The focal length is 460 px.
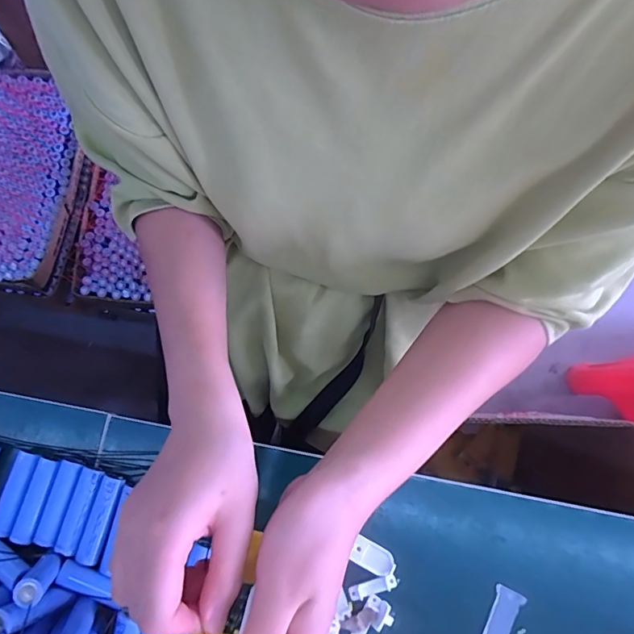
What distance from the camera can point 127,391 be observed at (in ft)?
3.312

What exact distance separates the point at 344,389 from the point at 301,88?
318mm

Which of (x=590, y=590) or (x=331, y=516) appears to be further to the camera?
(x=590, y=590)

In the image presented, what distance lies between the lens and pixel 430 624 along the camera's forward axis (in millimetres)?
358

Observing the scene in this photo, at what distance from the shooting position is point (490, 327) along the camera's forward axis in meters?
0.343

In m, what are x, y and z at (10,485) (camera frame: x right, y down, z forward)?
(-0.247, 0.136, 0.335)

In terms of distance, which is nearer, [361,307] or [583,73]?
[583,73]

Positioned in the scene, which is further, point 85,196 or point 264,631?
point 85,196

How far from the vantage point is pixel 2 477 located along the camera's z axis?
349mm

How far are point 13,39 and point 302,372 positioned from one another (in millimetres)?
916

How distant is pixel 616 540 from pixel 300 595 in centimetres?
29.6

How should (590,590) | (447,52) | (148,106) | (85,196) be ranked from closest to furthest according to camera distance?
1. (447,52)
2. (148,106)
3. (590,590)
4. (85,196)

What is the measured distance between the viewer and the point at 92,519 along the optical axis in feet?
1.092

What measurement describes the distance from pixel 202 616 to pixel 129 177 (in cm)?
29.8

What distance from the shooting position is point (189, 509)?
223mm

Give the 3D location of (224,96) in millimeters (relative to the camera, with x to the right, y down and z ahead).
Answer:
(-48, -111, 227)

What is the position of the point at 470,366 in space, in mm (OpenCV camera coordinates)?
(100, 34, 321)

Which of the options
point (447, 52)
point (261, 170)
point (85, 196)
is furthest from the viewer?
point (85, 196)

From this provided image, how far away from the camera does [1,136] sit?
0.797 metres

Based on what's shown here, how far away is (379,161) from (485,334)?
15.0 centimetres

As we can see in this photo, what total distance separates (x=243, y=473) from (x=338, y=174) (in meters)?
0.181

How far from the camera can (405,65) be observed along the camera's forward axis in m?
0.210

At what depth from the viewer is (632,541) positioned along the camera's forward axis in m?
0.391
